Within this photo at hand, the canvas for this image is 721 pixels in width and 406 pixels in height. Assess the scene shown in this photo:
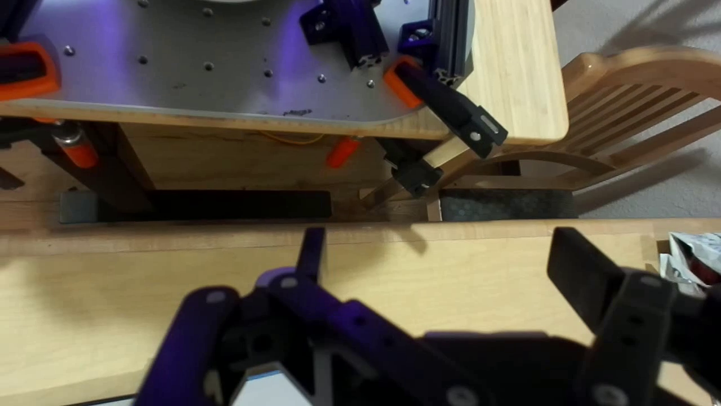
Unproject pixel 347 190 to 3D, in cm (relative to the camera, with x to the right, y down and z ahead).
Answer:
(-4.9, -4.2, 130.8)

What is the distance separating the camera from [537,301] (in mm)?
567

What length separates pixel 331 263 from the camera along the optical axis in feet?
1.547

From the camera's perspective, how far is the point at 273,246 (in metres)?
0.451

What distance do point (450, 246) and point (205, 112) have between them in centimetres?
35.4

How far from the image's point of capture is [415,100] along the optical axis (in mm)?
331

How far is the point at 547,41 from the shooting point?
419 millimetres

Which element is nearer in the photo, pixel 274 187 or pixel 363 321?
pixel 363 321

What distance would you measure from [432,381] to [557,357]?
35 mm

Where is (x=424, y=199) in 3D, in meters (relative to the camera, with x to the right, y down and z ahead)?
(0.148, -0.010, 1.001)

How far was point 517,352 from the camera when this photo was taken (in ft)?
0.299

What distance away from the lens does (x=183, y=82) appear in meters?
0.275

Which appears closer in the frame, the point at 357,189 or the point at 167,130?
the point at 167,130

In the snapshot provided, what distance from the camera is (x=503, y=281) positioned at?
0.552 metres

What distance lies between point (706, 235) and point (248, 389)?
710 millimetres

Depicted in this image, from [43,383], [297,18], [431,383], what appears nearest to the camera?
[431,383]

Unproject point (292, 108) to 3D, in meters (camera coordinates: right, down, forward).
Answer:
(-0.052, -0.069, 0.300)

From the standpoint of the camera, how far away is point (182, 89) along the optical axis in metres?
0.274

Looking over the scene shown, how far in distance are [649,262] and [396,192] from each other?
0.460m

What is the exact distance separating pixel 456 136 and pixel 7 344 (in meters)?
0.421

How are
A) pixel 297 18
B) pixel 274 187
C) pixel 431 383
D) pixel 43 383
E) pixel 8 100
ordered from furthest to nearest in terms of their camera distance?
1. pixel 274 187
2. pixel 43 383
3. pixel 297 18
4. pixel 8 100
5. pixel 431 383

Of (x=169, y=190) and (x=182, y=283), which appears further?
(x=169, y=190)

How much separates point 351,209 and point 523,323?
0.804 m
